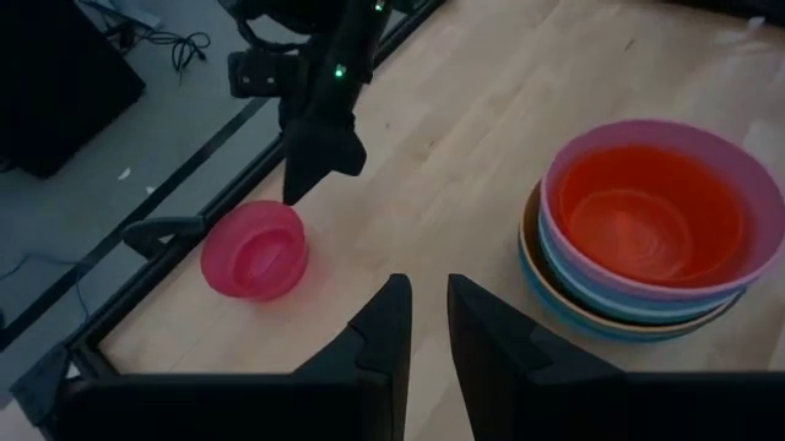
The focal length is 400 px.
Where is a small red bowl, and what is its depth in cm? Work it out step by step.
Pixel: (254, 252)
Edges: (202, 251), (307, 251)
Span in the image = 307 − 202 = 105 px
Real span ≈ 12.0 cm
Depth = focal length × real span / span in the image = 400 × 12.0 / 105 = 45.7 cm
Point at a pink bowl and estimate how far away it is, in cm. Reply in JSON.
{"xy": [675, 136], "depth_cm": 30.9}
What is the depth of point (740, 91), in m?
0.500
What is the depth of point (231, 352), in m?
0.424
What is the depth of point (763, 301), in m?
0.374
